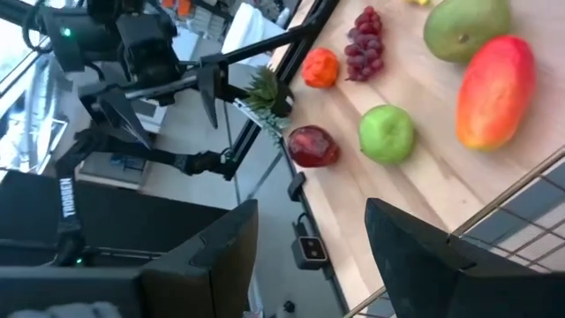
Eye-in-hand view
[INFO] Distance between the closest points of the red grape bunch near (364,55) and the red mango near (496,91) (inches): 6.8
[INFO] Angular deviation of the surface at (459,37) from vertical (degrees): 26
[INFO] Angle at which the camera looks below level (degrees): 30
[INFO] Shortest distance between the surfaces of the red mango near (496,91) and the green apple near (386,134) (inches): 2.8
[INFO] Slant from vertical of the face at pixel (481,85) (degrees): 83
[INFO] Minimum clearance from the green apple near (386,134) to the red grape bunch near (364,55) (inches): 4.2
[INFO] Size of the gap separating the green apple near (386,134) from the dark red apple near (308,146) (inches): 4.0
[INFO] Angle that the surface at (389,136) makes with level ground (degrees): 56
